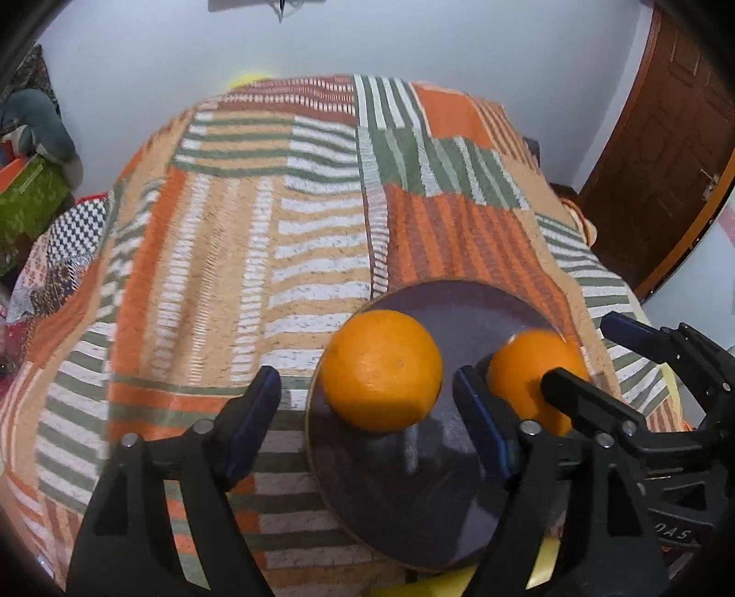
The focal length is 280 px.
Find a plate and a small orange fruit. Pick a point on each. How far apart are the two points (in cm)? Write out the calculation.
Plate: at (409, 492), depth: about 12.6 cm
Small orange fruit: at (381, 365), depth: about 12.4 cm
Offset in the image plane: about 7.8 cm
Depth offset = 12.6 - 12.4 = 0.2 cm
Distance = sqrt(offset in the image plane^2 + depth offset^2) = sqrt(7.8^2 + 0.2^2) = 7.8 cm
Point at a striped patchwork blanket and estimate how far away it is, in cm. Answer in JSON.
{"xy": [281, 204], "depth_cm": 23.3}
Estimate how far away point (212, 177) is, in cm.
22.1
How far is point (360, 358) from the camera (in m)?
0.124
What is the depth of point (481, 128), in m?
0.371
